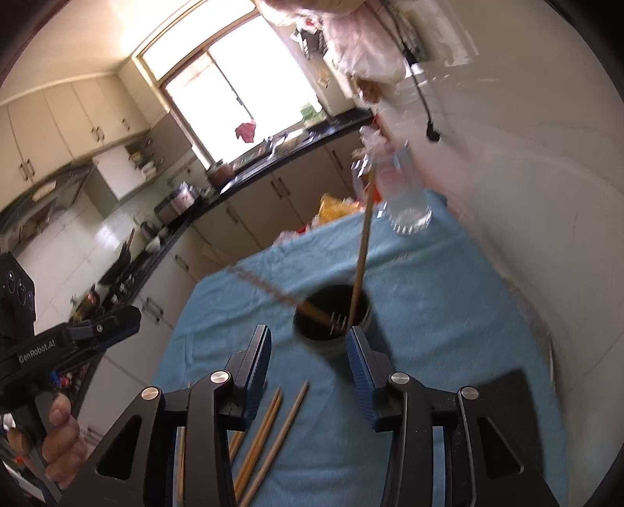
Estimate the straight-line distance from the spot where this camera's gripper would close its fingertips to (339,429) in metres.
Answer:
0.169

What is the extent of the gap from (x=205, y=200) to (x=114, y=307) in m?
1.093

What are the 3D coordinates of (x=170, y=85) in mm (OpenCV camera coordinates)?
(-1238, -1661, 1411)

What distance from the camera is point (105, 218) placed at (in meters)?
1.334

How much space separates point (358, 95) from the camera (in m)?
0.766

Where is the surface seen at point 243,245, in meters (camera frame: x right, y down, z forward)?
(-0.470, -0.176, 1.702)

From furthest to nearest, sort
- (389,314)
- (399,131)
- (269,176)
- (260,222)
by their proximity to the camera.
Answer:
(260,222), (269,176), (399,131), (389,314)

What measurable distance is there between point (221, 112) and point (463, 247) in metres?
2.087

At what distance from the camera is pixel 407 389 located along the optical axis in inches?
2.76

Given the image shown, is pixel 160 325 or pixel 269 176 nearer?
pixel 160 325

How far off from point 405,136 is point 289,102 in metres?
1.243

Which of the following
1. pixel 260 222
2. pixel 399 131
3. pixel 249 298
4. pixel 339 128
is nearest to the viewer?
pixel 249 298

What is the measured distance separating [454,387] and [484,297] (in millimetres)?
121

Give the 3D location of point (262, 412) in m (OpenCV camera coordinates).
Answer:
(-0.060, 0.192, 0.277)

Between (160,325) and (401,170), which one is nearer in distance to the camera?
(401,170)

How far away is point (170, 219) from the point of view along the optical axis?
1.548 meters

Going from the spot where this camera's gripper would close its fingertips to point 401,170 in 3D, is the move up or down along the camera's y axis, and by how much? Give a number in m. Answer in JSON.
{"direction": "up", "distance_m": 0.192}

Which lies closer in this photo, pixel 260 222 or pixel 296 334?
pixel 296 334

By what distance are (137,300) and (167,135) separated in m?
1.530

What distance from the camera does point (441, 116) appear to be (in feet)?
1.308

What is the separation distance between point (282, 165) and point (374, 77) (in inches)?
38.60

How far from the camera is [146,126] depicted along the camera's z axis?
1.496m

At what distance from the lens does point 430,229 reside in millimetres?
374

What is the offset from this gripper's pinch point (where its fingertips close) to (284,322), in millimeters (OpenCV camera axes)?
(-39, 51, 260)

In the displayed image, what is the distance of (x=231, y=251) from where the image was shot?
1.742m

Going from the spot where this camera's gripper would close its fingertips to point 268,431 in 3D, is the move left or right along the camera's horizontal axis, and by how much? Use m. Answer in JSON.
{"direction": "left", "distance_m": 0.050}

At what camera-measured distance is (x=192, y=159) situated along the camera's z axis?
70.35 inches
